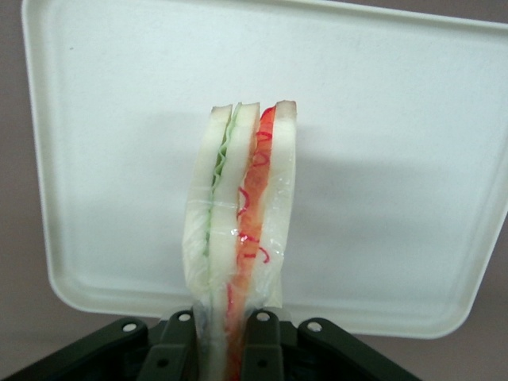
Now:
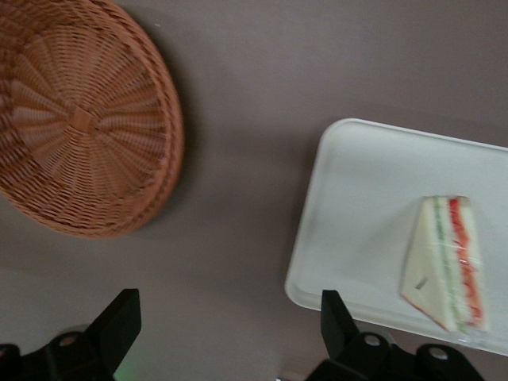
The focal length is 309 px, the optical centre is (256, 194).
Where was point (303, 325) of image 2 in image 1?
hidden
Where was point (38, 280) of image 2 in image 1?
out of view
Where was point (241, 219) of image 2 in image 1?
out of view
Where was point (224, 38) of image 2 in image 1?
out of view
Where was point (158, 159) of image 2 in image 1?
out of view
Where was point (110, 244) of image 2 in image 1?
out of view
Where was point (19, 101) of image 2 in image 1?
out of view
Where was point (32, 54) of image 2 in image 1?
out of view
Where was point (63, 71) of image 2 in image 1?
out of view
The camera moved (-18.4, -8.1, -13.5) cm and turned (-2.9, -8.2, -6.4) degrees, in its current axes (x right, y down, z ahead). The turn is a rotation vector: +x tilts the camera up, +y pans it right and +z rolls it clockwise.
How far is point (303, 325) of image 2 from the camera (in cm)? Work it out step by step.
Same point in image 1: hidden, so can't triangulate
Estimated depth ≈ 45.9 cm
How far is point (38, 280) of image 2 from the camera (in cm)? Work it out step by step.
Same point in image 1: out of view, so can't triangulate
Estimated depth ≈ 51.5 cm
